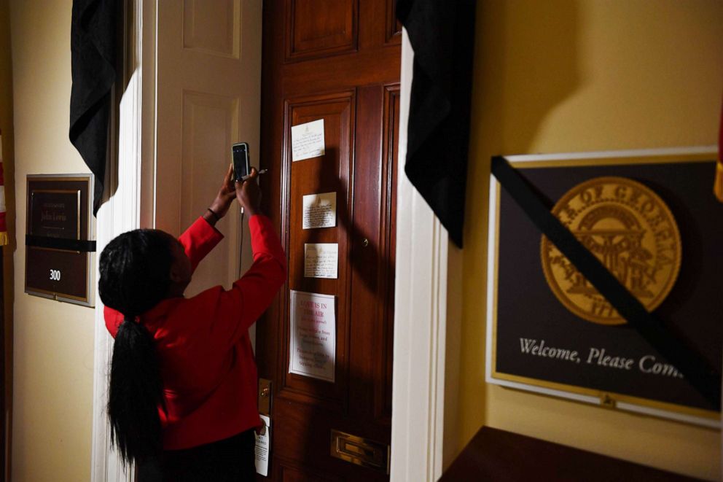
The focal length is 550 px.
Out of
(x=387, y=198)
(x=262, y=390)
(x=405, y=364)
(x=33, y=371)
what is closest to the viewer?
(x=405, y=364)

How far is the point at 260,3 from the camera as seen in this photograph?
1.83 m

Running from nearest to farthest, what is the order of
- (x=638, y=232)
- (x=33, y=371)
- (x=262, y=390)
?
(x=638, y=232) < (x=262, y=390) < (x=33, y=371)

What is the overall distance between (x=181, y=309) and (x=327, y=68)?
828 millimetres

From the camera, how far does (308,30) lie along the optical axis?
1714 millimetres

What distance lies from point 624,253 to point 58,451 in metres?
2.20

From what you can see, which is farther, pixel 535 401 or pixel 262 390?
pixel 262 390

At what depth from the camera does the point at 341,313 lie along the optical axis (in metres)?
1.65

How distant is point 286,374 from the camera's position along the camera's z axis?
179cm

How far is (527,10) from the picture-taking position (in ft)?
3.57

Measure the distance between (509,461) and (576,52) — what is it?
0.75m

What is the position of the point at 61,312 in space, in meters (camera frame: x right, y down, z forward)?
(-1.16, 0.28, 2.15)

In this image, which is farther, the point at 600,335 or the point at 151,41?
the point at 151,41

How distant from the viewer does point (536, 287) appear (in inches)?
41.2

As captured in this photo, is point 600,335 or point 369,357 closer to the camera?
point 600,335

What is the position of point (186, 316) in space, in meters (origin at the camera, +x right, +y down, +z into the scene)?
(-0.42, 0.18, 1.32)

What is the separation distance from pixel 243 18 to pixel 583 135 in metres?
1.21

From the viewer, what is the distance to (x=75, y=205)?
2031mm

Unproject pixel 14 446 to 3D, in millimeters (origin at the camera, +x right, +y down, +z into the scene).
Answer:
(-1507, 892, 2402)

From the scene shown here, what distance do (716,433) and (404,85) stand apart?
0.85 metres

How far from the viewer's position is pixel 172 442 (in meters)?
1.42

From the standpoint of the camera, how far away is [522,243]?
1.06 m

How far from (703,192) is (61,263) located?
2.08 m
